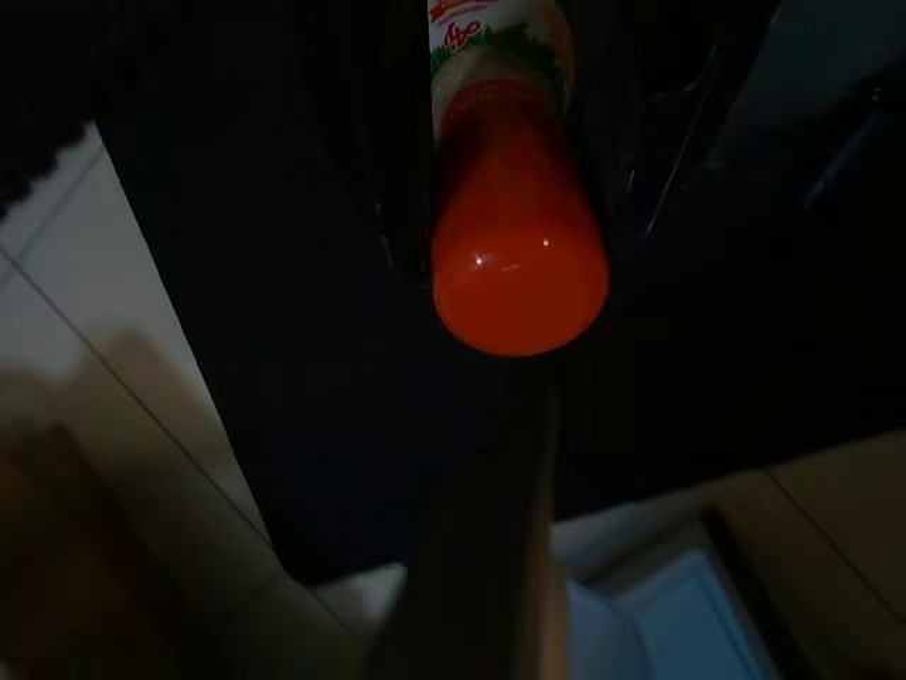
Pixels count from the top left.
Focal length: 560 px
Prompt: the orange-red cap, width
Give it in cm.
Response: about 2.2 cm

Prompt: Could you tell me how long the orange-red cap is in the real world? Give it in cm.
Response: about 3.9 cm

